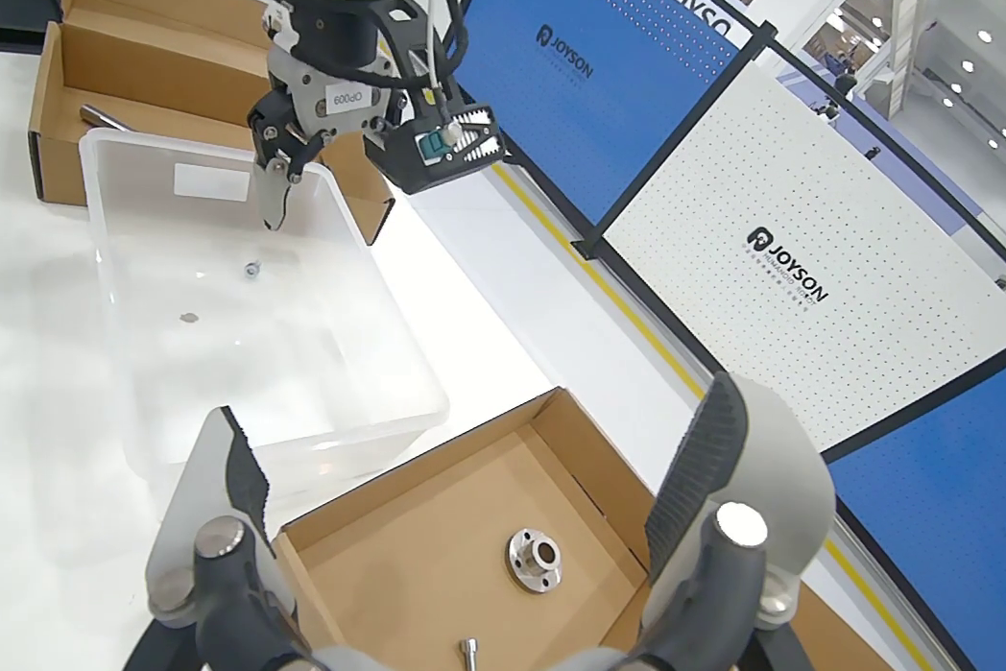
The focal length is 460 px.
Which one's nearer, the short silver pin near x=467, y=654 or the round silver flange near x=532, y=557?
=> short silver pin
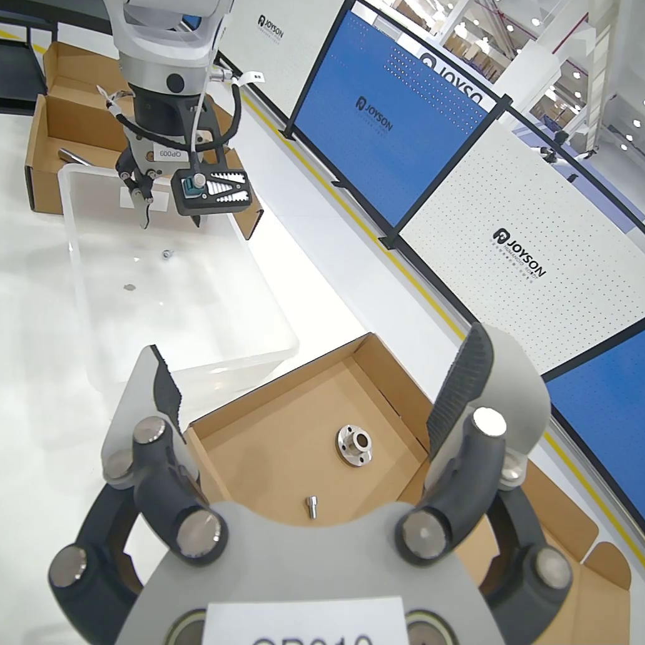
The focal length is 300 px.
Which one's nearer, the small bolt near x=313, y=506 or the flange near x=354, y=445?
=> small bolt
